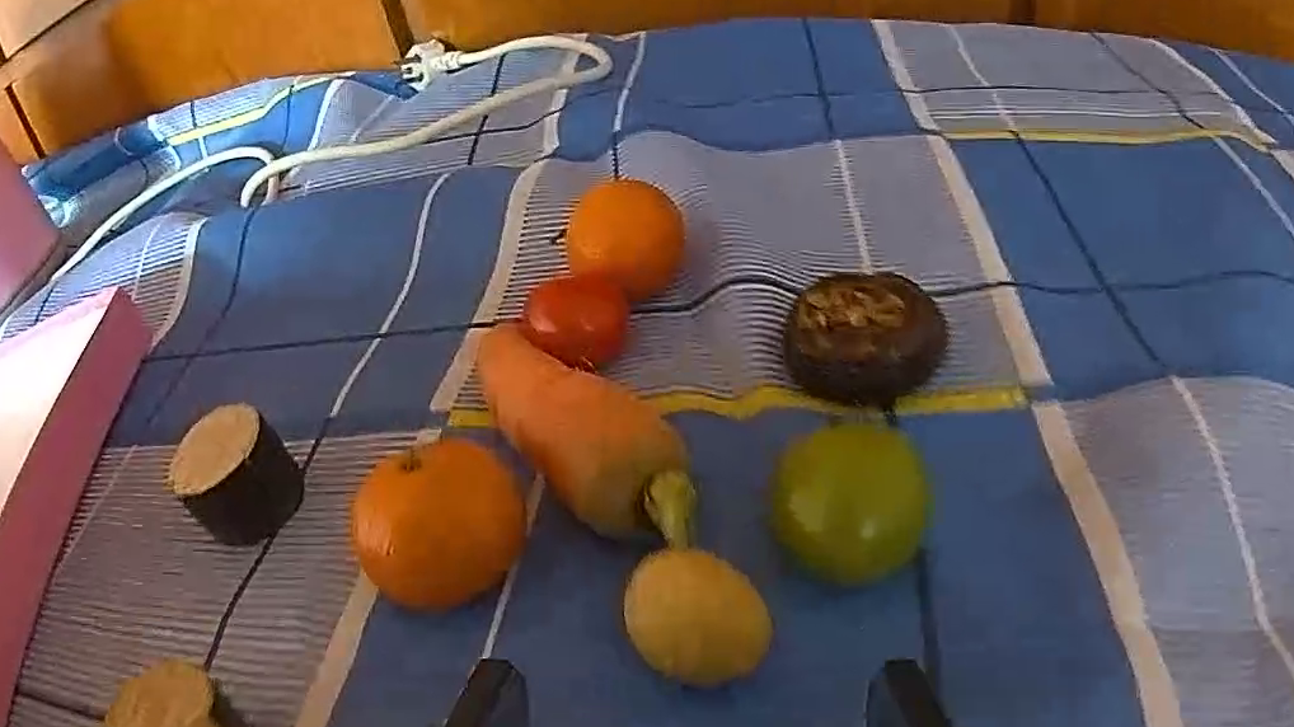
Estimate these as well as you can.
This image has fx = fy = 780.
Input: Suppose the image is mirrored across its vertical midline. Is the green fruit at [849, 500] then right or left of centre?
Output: Left.
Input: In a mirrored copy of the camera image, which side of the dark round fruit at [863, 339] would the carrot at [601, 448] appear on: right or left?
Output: Right.
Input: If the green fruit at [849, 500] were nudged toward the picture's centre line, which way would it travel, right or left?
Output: Left.
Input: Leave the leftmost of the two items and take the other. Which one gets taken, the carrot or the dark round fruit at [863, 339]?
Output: The dark round fruit.
